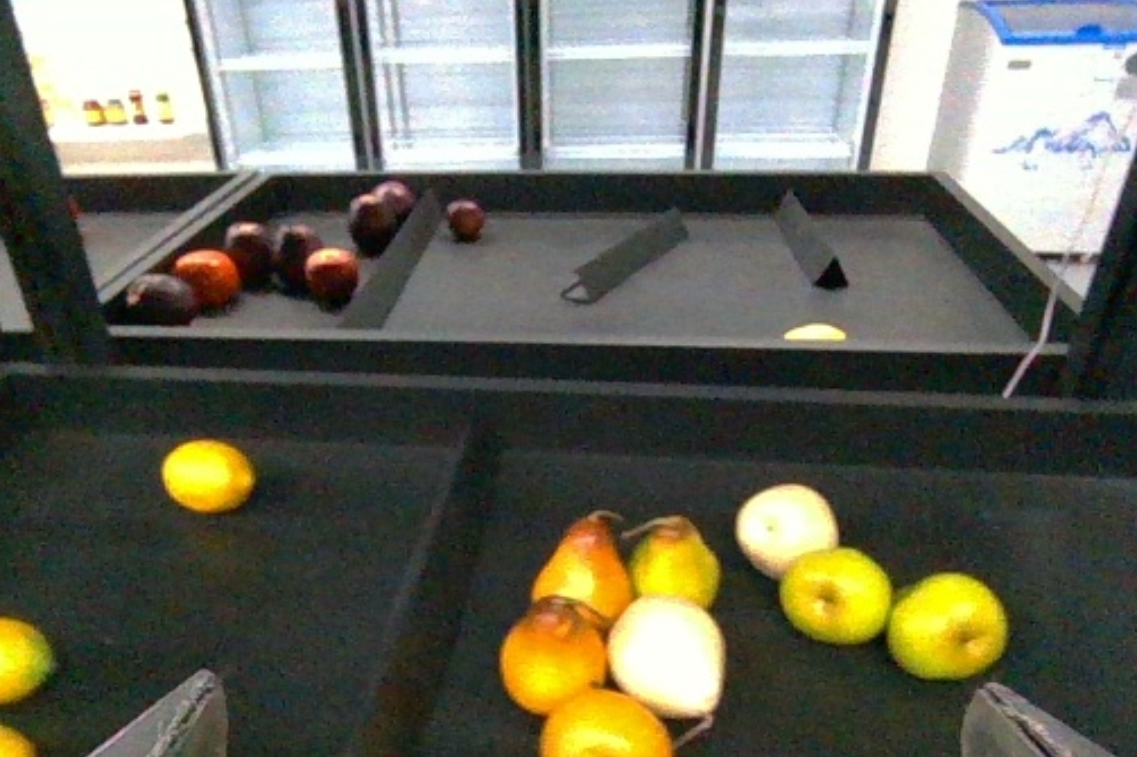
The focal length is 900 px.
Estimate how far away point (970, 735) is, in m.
0.100
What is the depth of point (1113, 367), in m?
0.909
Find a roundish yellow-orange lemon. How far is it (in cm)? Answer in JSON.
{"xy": [211, 475], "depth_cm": 85.7}
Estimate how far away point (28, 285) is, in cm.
100.7
